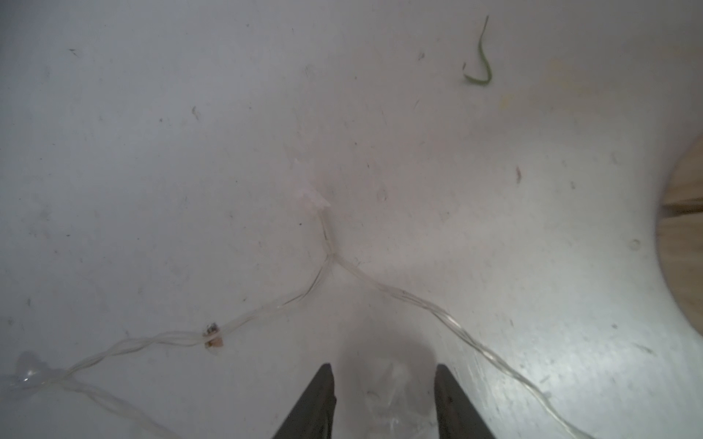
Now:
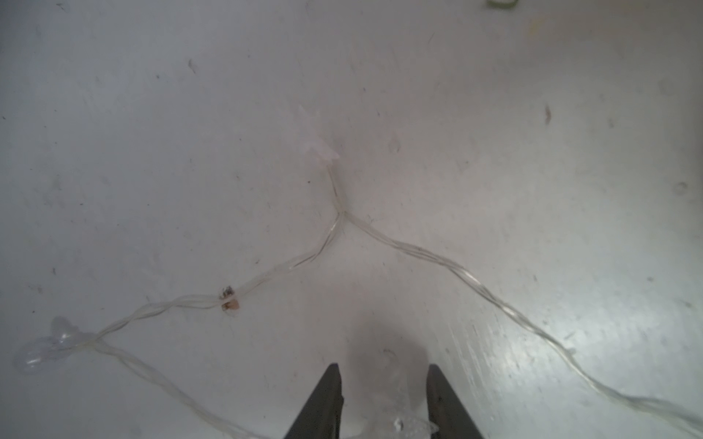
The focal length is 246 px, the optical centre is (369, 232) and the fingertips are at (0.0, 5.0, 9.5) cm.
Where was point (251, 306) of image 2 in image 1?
[235, 344]
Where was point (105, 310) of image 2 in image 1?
[79, 344]
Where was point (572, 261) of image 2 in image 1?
[544, 307]
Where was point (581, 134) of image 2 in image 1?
[548, 193]
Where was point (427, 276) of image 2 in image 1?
[411, 318]
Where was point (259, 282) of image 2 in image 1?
[245, 320]
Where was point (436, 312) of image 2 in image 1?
[419, 354]
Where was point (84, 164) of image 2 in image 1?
[75, 197]
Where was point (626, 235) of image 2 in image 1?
[591, 285]
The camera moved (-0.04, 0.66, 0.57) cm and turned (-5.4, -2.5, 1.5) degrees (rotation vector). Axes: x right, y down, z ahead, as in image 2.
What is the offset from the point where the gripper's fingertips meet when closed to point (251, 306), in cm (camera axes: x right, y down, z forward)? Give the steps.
Match in image 1: (235, 344)
Lens distortion: small, but non-square pixels can throw off triangulation
Estimated depth ≈ 10.9 cm
Right of the camera ≈ -5.3 cm
Down from the camera ≈ 3.1 cm
Offset = (right, down, depth) - fingertips = (-5.3, 3.1, 10.9) - (0.0, 5.0, 9.5) = (-5.3, -1.9, 1.4) cm
Would the fingertips close on that exact spot? no
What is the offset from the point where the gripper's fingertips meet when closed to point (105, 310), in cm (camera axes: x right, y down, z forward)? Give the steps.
Match in image 1: (79, 344)
Lens distortion: small, but non-square pixels can throw off triangulation
Estimated depth ≈ 12.4 cm
Right of the camera ≈ -13.4 cm
Down from the camera ≈ 3.6 cm
Offset = (right, down, depth) - fingertips = (-13.4, 3.6, 12.4) - (0.0, 5.0, 9.5) = (-13.4, -1.4, 2.9) cm
Would the fingertips close on that exact spot? no
